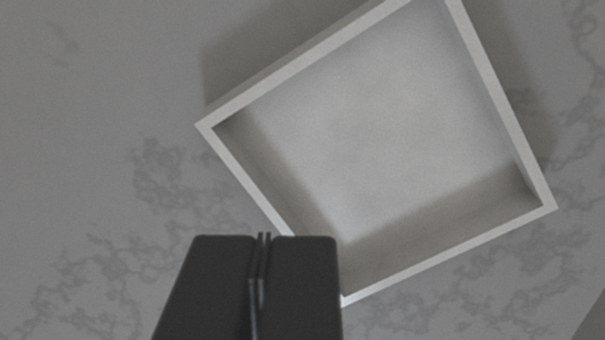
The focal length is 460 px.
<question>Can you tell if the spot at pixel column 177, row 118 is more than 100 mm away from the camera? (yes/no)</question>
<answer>Yes.</answer>
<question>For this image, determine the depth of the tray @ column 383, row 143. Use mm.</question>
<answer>About 231 mm.</answer>
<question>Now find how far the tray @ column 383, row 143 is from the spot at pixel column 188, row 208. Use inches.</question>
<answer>About 4.4 in.</answer>
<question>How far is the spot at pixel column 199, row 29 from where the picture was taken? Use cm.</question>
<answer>About 21.2 cm.</answer>
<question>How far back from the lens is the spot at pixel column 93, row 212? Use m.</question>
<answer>About 0.259 m.</answer>
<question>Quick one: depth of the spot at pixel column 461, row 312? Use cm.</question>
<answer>About 28.5 cm.</answer>
